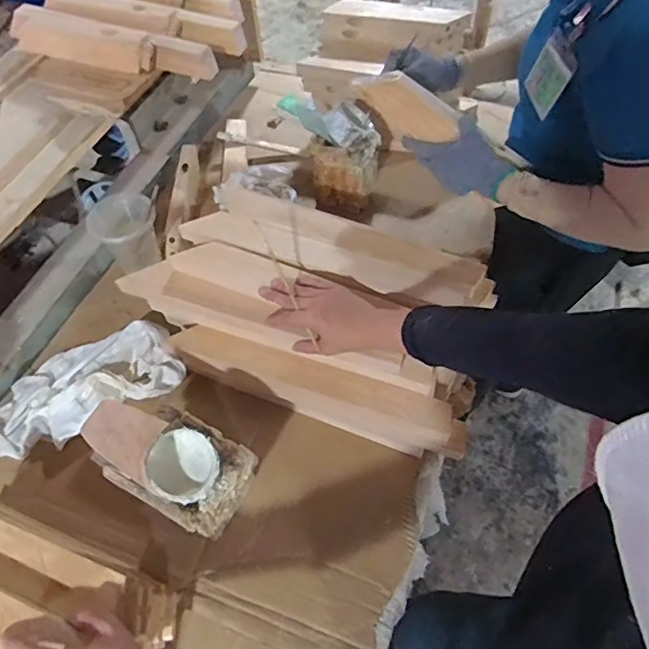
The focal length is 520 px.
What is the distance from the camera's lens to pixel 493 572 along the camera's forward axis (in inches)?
52.81

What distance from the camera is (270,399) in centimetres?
86.1

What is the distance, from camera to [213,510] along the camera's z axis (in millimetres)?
631

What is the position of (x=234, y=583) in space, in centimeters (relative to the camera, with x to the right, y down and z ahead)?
(-12.3, 35.4, 71.7)

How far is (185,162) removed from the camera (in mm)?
1076

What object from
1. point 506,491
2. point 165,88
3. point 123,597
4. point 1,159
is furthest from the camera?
point 506,491

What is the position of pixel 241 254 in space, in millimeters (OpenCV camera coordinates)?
(-122, -103, 768)

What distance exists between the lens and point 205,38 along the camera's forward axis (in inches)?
36.44

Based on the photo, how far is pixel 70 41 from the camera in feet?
3.045

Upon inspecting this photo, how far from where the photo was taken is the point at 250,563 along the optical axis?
2.385 ft

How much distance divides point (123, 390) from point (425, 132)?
602mm

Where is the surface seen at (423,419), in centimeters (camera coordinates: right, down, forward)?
(13.7, 13.2, 72.4)

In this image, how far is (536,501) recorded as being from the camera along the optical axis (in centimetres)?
143.6

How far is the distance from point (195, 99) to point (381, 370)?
81.3 cm

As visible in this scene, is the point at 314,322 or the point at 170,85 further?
the point at 170,85

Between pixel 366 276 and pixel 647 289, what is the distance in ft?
4.607

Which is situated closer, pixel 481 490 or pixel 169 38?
pixel 169 38

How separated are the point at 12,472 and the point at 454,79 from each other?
38.65 inches

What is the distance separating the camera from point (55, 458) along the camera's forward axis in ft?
2.629

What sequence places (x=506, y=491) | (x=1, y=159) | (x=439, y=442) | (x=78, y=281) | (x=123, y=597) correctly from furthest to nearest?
1. (x=506, y=491)
2. (x=78, y=281)
3. (x=1, y=159)
4. (x=439, y=442)
5. (x=123, y=597)

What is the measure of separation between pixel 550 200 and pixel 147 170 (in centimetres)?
74.5

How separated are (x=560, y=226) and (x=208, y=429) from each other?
54.5 cm

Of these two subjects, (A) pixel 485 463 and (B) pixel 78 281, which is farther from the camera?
(A) pixel 485 463
